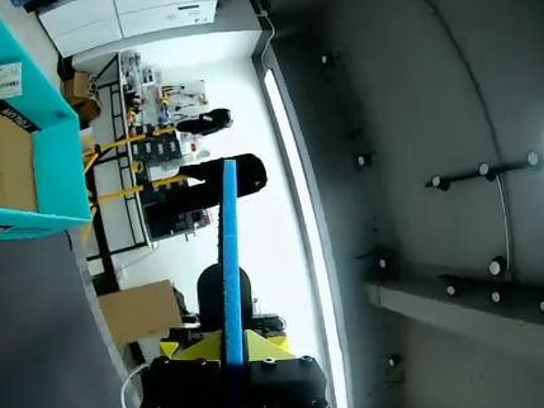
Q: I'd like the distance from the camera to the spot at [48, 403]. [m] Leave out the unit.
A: 0.257
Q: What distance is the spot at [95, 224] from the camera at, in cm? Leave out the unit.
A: 262.3
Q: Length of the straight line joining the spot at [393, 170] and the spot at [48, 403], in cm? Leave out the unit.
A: 316.6
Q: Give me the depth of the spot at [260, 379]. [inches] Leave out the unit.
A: 2.8
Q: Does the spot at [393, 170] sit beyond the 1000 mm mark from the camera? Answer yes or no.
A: yes
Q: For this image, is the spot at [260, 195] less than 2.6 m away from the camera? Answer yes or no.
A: no
